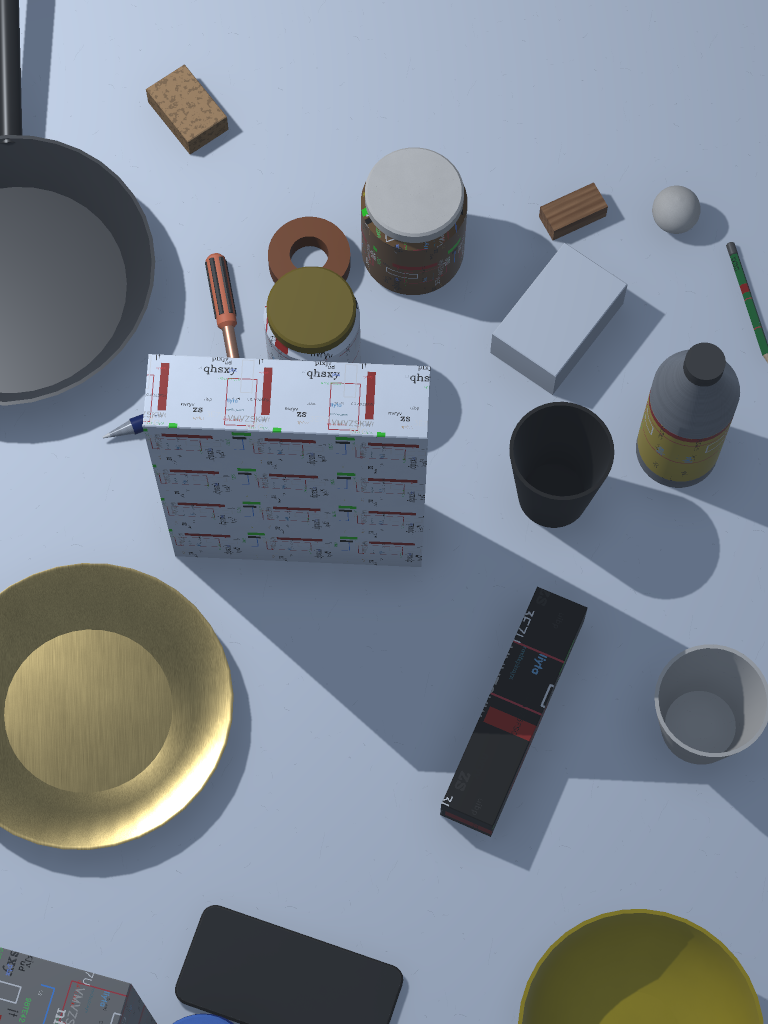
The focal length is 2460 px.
Operator: i need the depth for the cup at 559,461
Give it in m.
Robot: approx. 1.97m
Operator: Camera-wise, the surface at 135,133 or the box at 290,458, which is closer?
Robot: the box at 290,458
Operator: Find the depth of the surface at 165,353. Give it in m.
Robot: approx. 2.01m
Operator: Next, the distance between the box at 290,458 and the surface at 756,702. Give it in m.
Robot: approx. 0.41m
